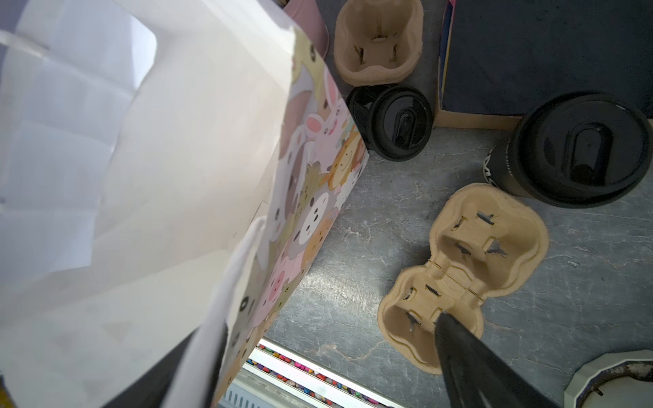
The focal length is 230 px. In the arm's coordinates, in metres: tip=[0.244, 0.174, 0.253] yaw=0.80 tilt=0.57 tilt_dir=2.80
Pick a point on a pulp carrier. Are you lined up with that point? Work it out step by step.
Pulp carrier: pixel (463, 279)
Where the gripper would land: (372, 245)
Offset right in the picture ≈ 0.104 m
Offset up in the picture ≈ -0.026 m
Picture right, in the arm's axes = (cos(yaw), sin(yaw)) = (cos(0.80), sin(0.80)) = (0.697, 0.717)
Picture up, in the arm's axes = (-sin(yaw), cos(yaw)) = (-0.717, 0.697)
Move = offset right × picture right + offset up × picture up = 0.104 × (0.697, 0.717) + (-0.026) × (-0.717, 0.697) = (0.091, 0.056) m
Goal = tip + move = (0.244, 0.174) + (0.091, 0.056) = (0.335, 0.230) m
Distance to move = √(0.091² + 0.056²) = 0.107 m
Lined up (within 0.02 m)? 0.107 ≥ 0.02, so no
